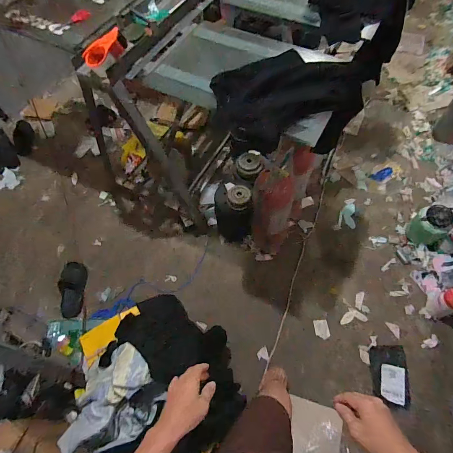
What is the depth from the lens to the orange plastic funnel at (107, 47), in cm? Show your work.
Opposite edges: (85, 64), (124, 36)
True span across the view ≈ 16.4 cm
Span in the image = √((124 - 85)² + (64 - 36)²) = 48 px
Focal length ≈ 300 px
Distance = focal length × true span / span in the image = 300 × 16.4 / 48 = 102.5 cm
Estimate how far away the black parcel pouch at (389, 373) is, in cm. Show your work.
Opposite edges: (387, 345), (392, 406)
True span across the view ≈ 26.9 cm
Span in the image = √((392 - 387)² + (406 - 345)²) = 61 px
Distance = focal length × true span / span in the image = 300 × 26.9 / 61 = 132.3 cm
